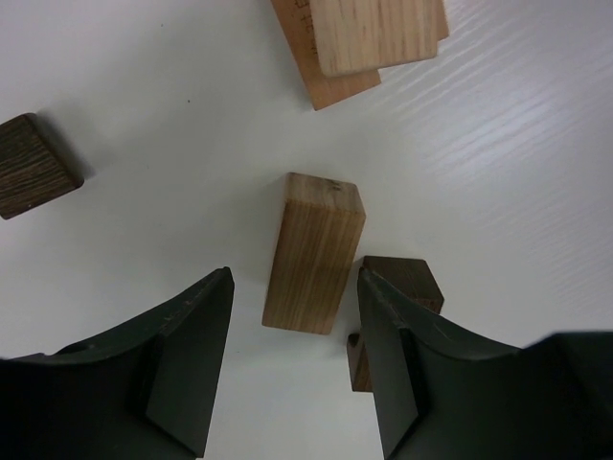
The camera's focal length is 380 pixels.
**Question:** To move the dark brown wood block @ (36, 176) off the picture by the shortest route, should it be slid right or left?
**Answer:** left

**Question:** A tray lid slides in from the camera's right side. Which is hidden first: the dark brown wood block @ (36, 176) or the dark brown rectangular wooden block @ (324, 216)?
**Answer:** the dark brown rectangular wooden block

